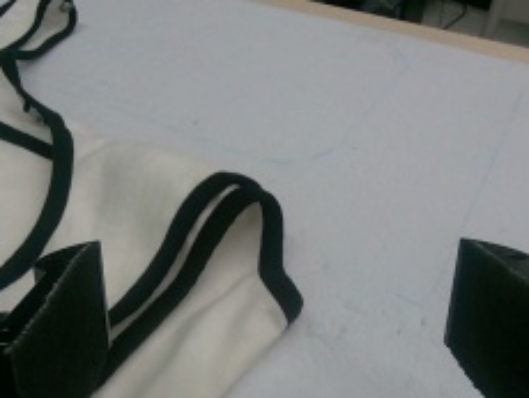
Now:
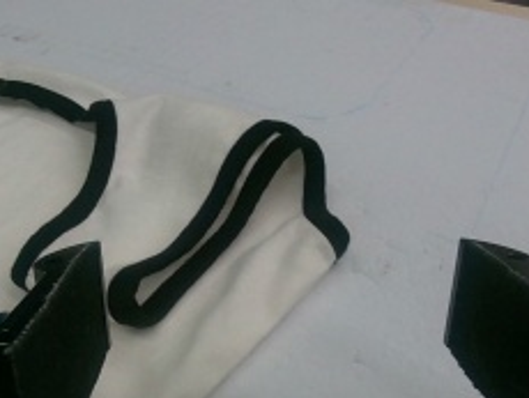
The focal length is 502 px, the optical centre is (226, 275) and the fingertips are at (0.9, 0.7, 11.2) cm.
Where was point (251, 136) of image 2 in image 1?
[206, 189]
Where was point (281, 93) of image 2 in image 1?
[249, 133]
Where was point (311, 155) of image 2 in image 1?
[269, 209]
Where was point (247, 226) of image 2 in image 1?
[197, 284]
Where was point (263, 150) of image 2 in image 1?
[217, 203]
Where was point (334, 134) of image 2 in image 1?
[299, 180]
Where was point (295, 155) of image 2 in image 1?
[252, 208]
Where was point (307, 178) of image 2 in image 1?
[264, 231]
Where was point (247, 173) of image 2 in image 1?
[199, 227]
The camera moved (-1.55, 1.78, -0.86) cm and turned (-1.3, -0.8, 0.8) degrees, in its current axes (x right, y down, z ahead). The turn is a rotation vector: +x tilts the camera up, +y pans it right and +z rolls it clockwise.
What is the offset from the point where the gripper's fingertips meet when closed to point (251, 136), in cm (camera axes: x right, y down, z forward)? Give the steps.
In image 1: (206, 189)
Lens distortion: small
With the camera's turn undone = (206, 189) rotated by (1.3, 0.8, -0.8) degrees = (212, 178)
Parallax in y = 178 − 136 = 42 px
Pixels from centre = 178 − 275 = -97 px
Depth = (focal length × move down − pixels from centre × move ahead) / parallax = (502 × 1.78 − (-97) × (-0.86)) / 42 = (893.56 − 83.42) / 42 = 810.14 / 42 = 19.3 cm
Right of the camera = (x − centre x) × depth / focal length = (251 − 226) × 19.3 / 502 = 1.0 cm
Down from the camera = (y − centre y) × depth / focal length = (136 − 275) × 19.3 / 502 = -5.3 cm
Offset = (right, down, depth) − fingertips = (1.0, -5.3, 19.3) − (0.9, 0.7, 11.2) = (0.1, -6.0, 8.1) cm
Would closing now pinch that exact spot? no
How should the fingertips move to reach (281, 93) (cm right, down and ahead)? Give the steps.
In image 1: (249, 133)
Lens distortion: small
With the camera's turn undone = (249, 133) rotated by (1.3, 0.8, -0.8) degrees = (254, 120)
Parallax in x = 254 − 281 = -27 px
Pixels from centre = 254 − 226 = 28 px
Depth = (focal length × move right − pixels from centre × move ahead) / parallax = (502 × (-1.55) − 28 × (-0.86)) / (-27) = (-778.1 − (-24.08)) / (-27) = -754.02 / (-27) = 27.9 cm
Right of the camera = (x − centre x) × depth / focal length = (281 − 226) × 27.9 / 502 = 3.1 cm
Down from the camera = (y − centre y) × depth / focal length = (93 − 275) × 27.9 / 502 = -10.1 cm
Offset = (right, down, depth) − fingertips = (3.1, -10.1, 27.9) − (0.9, 0.7, 11.2) = (2.2, -10.8, 16.7) cm
Would closing now pinch that exact spot? no
